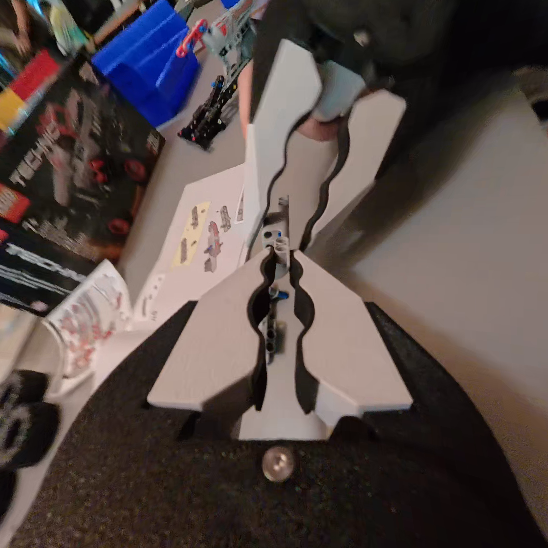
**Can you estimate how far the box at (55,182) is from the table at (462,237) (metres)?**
0.392 m

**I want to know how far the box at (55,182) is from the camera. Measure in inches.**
12.1 in

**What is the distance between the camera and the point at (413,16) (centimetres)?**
12.8 cm

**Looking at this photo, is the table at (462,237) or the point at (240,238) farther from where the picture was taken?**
the point at (240,238)

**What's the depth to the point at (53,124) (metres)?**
0.315 m

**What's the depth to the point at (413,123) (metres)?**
0.141 m

